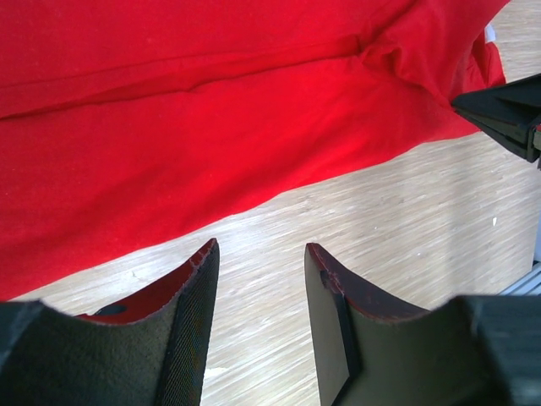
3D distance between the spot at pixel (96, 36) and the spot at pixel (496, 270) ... 65.8 centimeters
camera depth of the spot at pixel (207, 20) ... 24.0 centimeters
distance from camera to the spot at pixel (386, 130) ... 34.1 centimeters
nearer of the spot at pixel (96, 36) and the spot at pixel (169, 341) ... the spot at pixel (169, 341)
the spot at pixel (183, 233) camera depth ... 25.9 centimeters
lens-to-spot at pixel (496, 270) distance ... 57.2 centimeters
